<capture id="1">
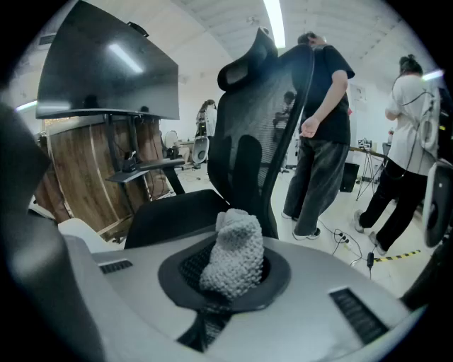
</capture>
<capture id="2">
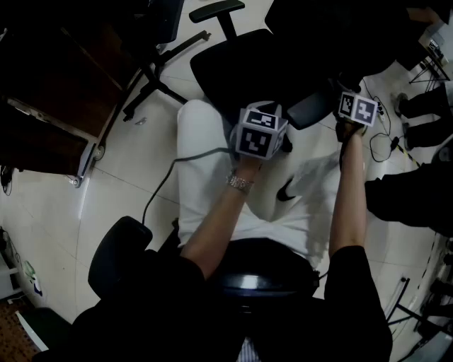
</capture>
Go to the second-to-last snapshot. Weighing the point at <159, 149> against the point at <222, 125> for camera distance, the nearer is the point at <222, 125>.
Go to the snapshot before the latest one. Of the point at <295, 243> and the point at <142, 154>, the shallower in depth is the point at <295, 243>.
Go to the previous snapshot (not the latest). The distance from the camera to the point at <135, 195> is 0.798 m.
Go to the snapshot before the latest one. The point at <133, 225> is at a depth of 0.357 m.
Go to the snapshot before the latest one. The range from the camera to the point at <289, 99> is 0.192 m.
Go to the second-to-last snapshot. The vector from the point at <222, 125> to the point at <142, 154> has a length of 0.919 m.
